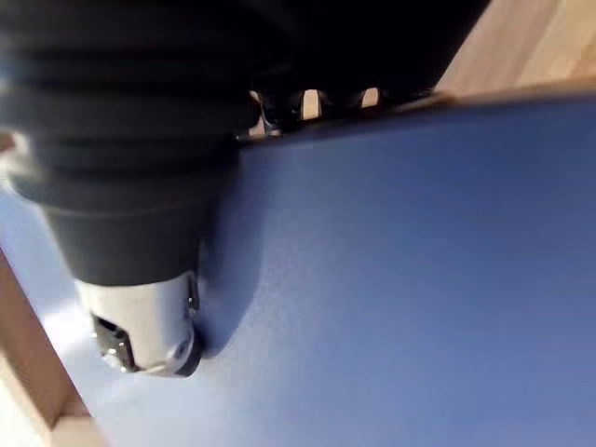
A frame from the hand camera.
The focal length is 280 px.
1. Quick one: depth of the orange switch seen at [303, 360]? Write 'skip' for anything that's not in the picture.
skip
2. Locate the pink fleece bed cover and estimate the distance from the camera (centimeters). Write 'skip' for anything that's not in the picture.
skip
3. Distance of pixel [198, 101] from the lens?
6.0 centimetres
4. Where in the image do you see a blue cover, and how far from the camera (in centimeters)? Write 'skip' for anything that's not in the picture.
[400, 279], 7.6 centimetres
